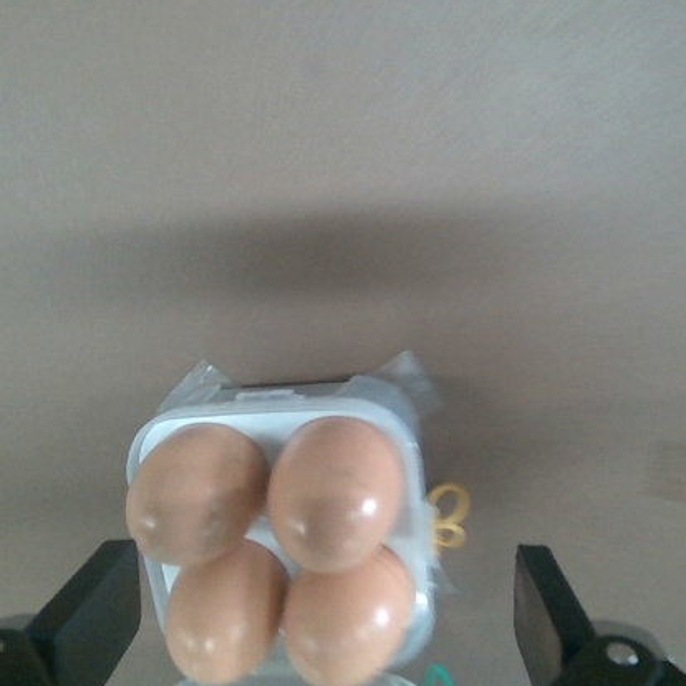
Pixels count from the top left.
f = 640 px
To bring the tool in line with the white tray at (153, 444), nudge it left.
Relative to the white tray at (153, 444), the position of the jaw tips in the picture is lower.
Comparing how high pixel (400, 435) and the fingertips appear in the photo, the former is higher.
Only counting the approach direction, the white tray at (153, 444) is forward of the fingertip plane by 0.053 m.
